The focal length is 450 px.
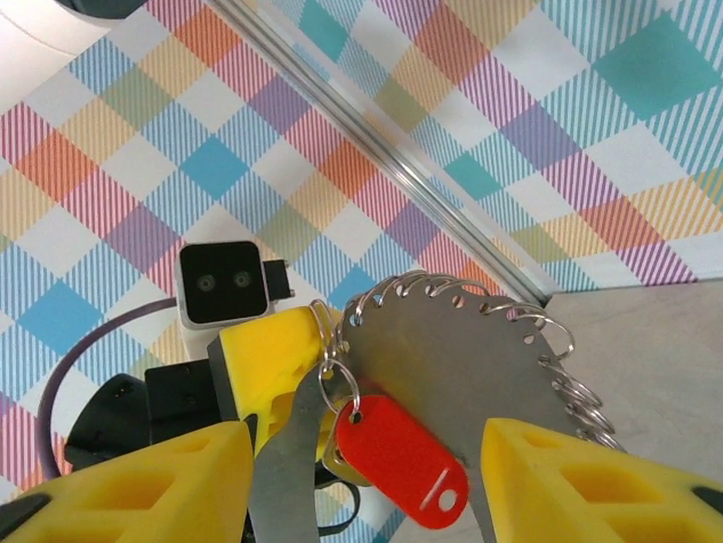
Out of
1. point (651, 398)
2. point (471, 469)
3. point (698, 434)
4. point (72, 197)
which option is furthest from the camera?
point (72, 197)

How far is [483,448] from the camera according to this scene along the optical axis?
0.298 ft

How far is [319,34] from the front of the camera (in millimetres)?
752

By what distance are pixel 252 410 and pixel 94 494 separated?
0.260 ft

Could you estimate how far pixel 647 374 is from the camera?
0.579m

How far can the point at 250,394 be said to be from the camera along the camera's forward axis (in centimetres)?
14.4

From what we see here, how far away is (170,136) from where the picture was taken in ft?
2.560

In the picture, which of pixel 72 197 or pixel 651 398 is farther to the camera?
pixel 72 197

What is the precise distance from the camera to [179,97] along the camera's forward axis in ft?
2.596

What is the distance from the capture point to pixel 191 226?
77.4 centimetres

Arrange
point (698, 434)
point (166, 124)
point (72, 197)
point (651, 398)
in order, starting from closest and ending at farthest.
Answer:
point (698, 434), point (651, 398), point (72, 197), point (166, 124)

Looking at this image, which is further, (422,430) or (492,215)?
(492,215)

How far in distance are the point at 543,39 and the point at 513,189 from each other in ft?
0.887

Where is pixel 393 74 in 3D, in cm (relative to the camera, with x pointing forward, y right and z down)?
(71.1, 5.1, -31.2)

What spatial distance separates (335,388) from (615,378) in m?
0.597

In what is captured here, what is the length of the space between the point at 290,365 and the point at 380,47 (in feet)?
2.147

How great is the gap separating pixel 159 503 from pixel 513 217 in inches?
31.81

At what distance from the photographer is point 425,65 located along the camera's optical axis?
652 millimetres

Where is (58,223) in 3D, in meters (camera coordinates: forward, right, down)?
(0.714, -0.488, -0.077)

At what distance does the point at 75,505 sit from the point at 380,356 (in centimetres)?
10.3

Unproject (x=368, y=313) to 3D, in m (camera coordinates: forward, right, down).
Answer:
(0.156, 0.002, 0.015)

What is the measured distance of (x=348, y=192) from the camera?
0.865 m

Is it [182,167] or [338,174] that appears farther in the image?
[338,174]
